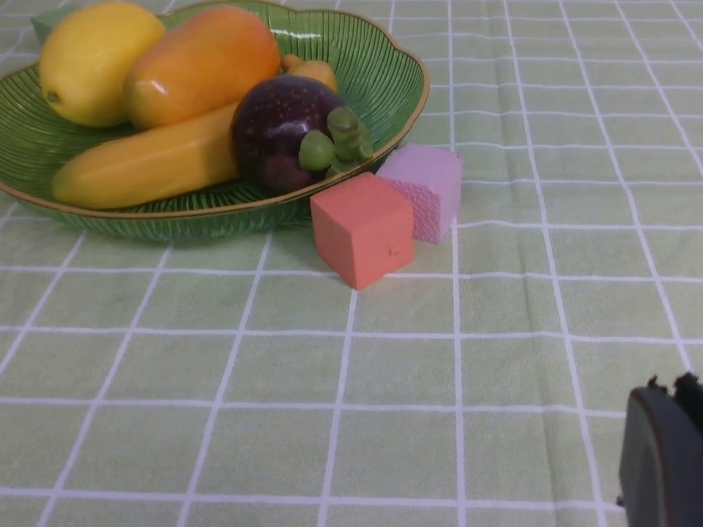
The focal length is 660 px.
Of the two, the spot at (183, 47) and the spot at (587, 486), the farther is the spot at (183, 47).
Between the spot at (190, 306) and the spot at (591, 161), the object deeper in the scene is the spot at (591, 161).
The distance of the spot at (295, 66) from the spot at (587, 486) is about 298 mm.
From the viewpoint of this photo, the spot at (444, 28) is 536 mm away.
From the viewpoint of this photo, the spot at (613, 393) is 258 mm away.
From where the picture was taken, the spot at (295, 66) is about 416 mm away.
